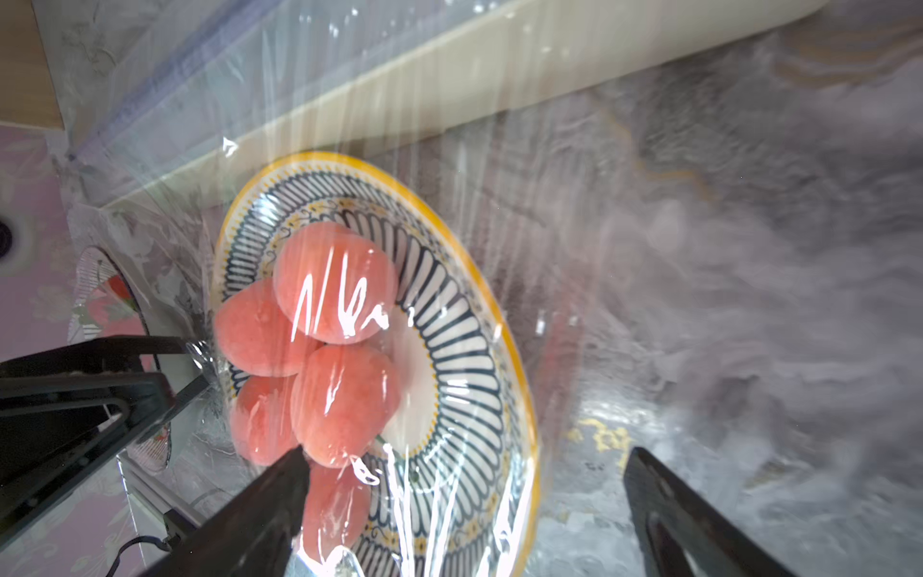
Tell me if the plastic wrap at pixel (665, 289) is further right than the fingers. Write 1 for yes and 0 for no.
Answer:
1
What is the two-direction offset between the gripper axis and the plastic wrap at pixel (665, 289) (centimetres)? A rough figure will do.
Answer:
right by 7 cm / up by 4 cm
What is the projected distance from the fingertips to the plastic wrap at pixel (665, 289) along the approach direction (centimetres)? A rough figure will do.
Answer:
3 cm
